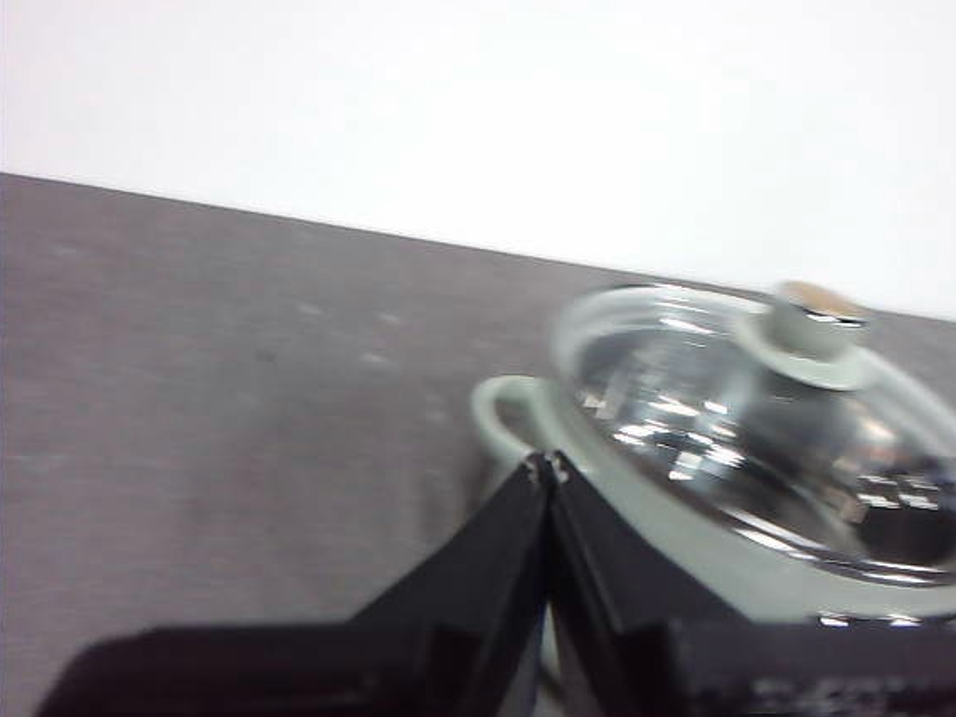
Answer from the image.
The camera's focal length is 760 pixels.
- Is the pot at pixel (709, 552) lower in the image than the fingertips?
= yes
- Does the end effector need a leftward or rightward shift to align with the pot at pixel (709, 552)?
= right
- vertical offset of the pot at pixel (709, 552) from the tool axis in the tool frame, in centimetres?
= 11.2 down
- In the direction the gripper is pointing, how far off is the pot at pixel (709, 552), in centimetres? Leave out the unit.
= 12.6
